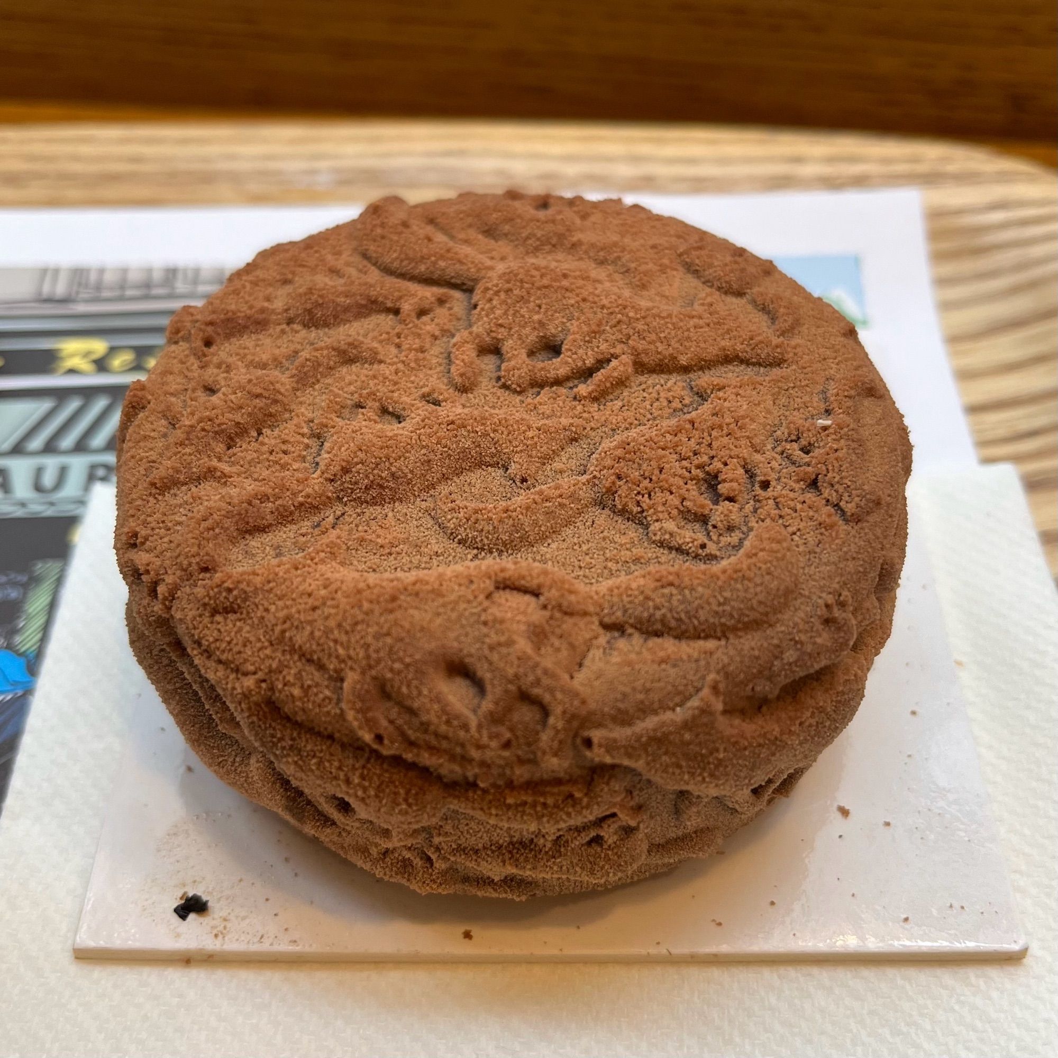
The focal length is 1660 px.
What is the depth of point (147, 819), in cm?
19.2
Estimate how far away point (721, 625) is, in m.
0.167
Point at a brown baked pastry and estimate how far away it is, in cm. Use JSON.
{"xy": [510, 535], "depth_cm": 17.4}
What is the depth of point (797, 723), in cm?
16.9
